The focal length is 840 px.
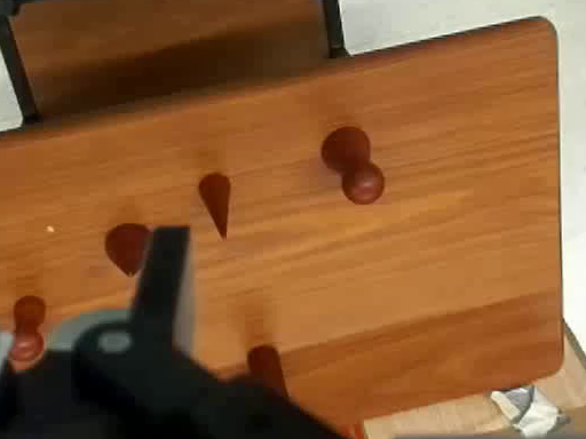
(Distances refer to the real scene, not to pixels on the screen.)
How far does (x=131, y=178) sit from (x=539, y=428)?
0.431 m

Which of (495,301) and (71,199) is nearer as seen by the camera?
(71,199)

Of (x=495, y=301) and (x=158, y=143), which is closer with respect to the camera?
(x=158, y=143)

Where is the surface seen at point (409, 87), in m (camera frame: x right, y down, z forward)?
(0.088, -0.101, 0.632)

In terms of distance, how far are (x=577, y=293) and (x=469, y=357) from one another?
1045 mm

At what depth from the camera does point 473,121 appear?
65.5 cm

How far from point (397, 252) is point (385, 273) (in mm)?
23

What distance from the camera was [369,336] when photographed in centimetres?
74.8

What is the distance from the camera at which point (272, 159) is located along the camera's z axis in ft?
2.121

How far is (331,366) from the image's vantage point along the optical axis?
759 mm

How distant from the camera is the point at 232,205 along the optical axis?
66.1cm

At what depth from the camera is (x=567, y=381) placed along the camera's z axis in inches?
31.62

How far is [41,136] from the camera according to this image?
1.997ft

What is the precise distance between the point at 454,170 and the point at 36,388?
0.589 meters

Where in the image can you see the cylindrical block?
(267, 367)

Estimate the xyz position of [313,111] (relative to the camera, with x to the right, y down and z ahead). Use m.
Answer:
(0.015, -0.082, 0.630)

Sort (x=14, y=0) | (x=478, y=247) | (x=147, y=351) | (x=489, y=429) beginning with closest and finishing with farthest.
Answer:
1. (x=147, y=351)
2. (x=14, y=0)
3. (x=478, y=247)
4. (x=489, y=429)

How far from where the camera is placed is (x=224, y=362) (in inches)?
29.09
